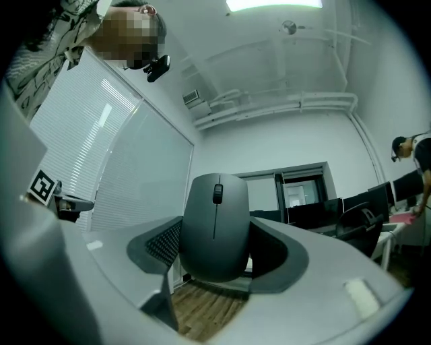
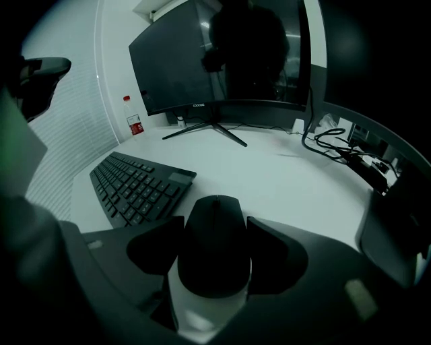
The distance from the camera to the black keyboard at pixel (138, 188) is 5.6 inches.
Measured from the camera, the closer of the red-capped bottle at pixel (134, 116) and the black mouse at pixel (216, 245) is the black mouse.
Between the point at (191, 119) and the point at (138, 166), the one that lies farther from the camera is the point at (191, 119).
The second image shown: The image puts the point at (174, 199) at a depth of 4.9 inches.
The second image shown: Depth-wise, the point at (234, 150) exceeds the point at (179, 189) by 4.4 inches.
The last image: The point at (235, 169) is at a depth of 7.6 inches.
